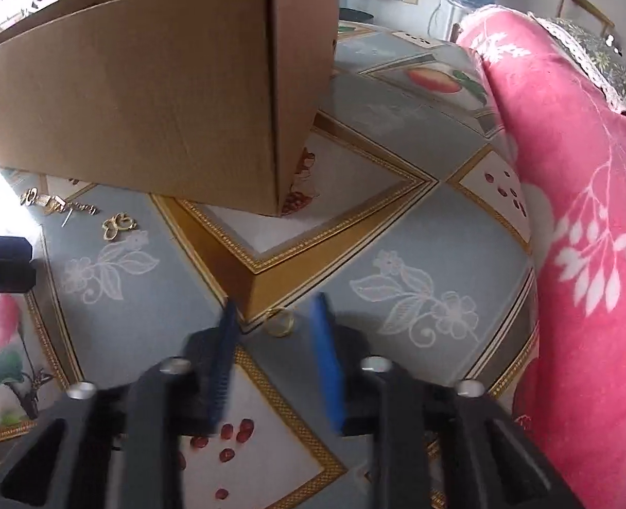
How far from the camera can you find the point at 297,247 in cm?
15.0

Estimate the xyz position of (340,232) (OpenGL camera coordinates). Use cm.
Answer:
(1.3, 1.1, -15.4)

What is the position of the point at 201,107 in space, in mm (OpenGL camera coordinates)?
(-42, 57, -107)

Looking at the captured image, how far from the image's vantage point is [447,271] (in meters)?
0.140

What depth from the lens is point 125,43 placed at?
3.23 inches

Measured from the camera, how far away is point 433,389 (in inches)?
3.34

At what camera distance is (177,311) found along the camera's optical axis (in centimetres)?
13.0

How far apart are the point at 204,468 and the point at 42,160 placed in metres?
0.219

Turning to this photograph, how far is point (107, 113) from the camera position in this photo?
0.376 ft

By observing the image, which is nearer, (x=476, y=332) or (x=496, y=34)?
(x=476, y=332)

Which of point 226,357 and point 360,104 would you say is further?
point 360,104

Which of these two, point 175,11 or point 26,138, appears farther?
point 26,138

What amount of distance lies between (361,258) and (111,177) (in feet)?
0.495

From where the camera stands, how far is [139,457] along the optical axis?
2.14 inches

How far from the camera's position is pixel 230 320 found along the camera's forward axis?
117 mm

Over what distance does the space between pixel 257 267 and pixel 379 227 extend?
0.063 metres

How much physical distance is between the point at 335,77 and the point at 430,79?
9.5 cm
